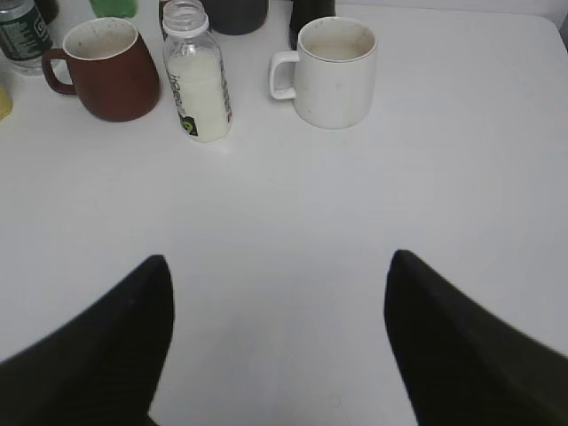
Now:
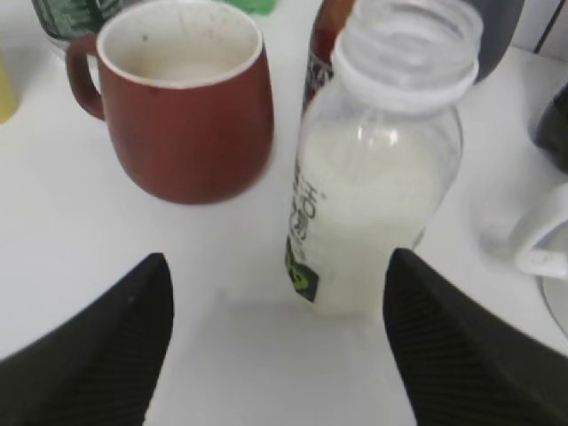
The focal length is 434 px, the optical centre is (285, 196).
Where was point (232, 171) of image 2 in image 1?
[144, 95]
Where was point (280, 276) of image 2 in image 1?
[182, 134]
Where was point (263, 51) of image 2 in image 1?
[139, 35]
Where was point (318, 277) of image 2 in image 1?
[193, 118]
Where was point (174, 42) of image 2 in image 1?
[93, 42]
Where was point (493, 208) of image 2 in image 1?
[275, 82]
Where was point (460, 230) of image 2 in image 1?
[260, 95]
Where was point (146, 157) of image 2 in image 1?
[102, 97]
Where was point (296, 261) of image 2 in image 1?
[183, 117]
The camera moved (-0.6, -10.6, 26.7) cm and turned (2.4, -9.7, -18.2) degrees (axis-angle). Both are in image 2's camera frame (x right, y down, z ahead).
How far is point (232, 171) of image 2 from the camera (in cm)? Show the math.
Same point in image 1: (144, 95)
Lens distortion: small
With the camera's turn undone = (144, 95) rotated by (-2.4, 9.7, 18.2) degrees = (255, 91)
Disparity in y = 91 - 171 = -80 px
Pixels from centre = 91 - 196 = -105 px
Depth = (focal length * move down - pixels from centre * move ahead) / disparity = (434 * (-10.6) - (-105) * 26.7) / (-80) = (-4600.4 - (-2803.5)) / (-80) = -1796.9 / (-80) = 22.5 cm
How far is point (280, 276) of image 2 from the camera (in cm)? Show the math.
Same point in image 1: (182, 134)
Lens distortion: small
With the camera's turn undone = (182, 134) rotated by (-2.4, 9.7, 18.2) degrees = (277, 136)
Disparity in y = 136 - 276 = -140 px
Pixels from centre = 136 - 196 = -60 px
Depth = (focal length * move down - pixels from centre * move ahead) / disparity = (434 * (-10.6) - (-60) * 26.7) / (-140) = (-4600.4 - (-1602)) / (-140) = -2998.4 / (-140) = 21.4 cm
